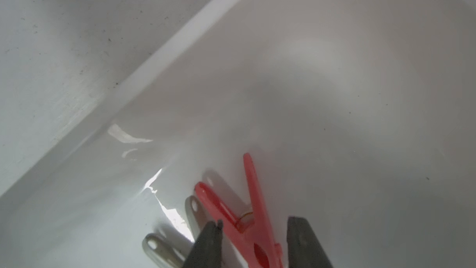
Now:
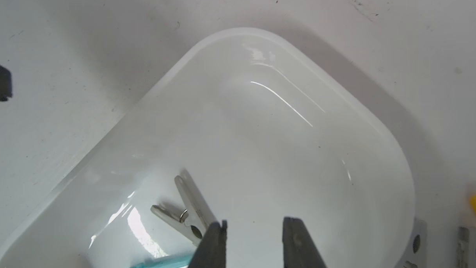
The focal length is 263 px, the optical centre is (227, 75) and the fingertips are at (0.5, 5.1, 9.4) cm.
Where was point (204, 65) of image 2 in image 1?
[245, 19]
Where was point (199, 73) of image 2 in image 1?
[239, 30]
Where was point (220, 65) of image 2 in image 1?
[270, 22]
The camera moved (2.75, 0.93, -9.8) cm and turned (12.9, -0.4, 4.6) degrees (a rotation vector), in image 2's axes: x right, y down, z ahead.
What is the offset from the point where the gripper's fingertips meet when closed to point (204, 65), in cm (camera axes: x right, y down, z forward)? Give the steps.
In image 1: (245, 19)
Lens distortion: small
Corrected for the turn = (245, 19) rotated by (-12.9, 0.4, -4.6) degrees = (244, 78)
Parallax in x = 244 - 204 = 40 px
Pixels from centre = 244 - 227 = 17 px
Depth = (focal length * move right - pixels from centre * move ahead) / parallax = (263 * 2.75 - 17 * (-9.8)) / 40 = (723.25 - (-166.6)) / 40 = 889.85 / 40 = 22.2 cm
Right of the camera = (x - centre x) * depth / focal length = (204 - 227) * 22.2 / 263 = -1.9 cm
Down from the camera = (y - centre y) * depth / focal length = (65 - 75) * 22.2 / 263 = -0.8 cm
From the fingertips = (right, down, depth) - fingertips = (-1.9, -0.8, 22.2) - (0.5, 5.1, 9.4) = (-2.4, -5.9, 12.8) cm
Between the fingers? no
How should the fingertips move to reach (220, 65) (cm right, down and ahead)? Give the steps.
In image 1: (270, 22)
Lens distortion: small
Corrected for the turn = (270, 22) rotated by (-12.9, 0.4, -4.6) degrees = (269, 79)
Parallax in x = 269 - 220 = 49 px
Pixels from centre = 269 - 227 = 42 px
Depth = (focal length * move right - pixels from centre * move ahead) / parallax = (263 * 2.75 - 42 * (-9.8)) / 49 = (723.25 - (-411.6)) / 49 = 1134.85 / 49 = 23.2 cm
Right of the camera = (x - centre x) * depth / focal length = (220 - 227) * 23.2 / 263 = -0.6 cm
Down from the camera = (y - centre y) * depth / focal length = (65 - 75) * 23.2 / 263 = -0.9 cm
From the fingertips = (right, down, depth) - fingertips = (-0.6, -0.9, 23.2) - (0.5, 5.1, 9.4) = (-1.1, -6.0, 13.8) cm
Between the fingers? no
